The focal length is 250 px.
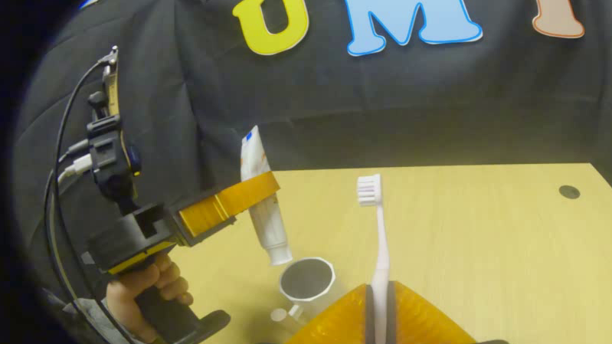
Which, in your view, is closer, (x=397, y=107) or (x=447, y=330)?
(x=447, y=330)

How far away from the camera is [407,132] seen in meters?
0.639

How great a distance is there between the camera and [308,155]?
921mm

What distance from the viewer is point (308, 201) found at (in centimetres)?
66.9

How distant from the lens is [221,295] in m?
0.428

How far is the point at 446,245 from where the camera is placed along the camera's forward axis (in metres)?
0.362

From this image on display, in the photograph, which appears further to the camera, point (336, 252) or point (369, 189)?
point (336, 252)

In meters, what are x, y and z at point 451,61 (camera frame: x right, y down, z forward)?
(0.319, -0.308, 0.455)

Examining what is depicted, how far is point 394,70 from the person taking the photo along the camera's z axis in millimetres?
563

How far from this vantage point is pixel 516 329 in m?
0.165

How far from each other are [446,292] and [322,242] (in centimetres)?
27.2

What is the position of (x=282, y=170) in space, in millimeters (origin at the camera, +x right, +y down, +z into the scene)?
(-102, -8, 1043)

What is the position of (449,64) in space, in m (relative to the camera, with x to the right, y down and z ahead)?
(0.317, -0.301, 0.464)

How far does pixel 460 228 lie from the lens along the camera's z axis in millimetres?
381

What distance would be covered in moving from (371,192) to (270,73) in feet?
2.528

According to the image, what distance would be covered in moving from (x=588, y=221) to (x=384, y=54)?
659 mm

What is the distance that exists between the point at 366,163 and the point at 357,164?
0.120ft

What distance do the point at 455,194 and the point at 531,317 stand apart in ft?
1.176

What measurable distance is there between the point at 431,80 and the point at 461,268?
1.623 feet

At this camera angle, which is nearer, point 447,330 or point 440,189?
point 447,330

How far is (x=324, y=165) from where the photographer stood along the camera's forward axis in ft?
2.967

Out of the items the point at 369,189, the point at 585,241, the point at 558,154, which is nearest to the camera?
the point at 369,189

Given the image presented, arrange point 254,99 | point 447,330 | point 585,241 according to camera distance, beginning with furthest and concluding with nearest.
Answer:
point 254,99, point 585,241, point 447,330
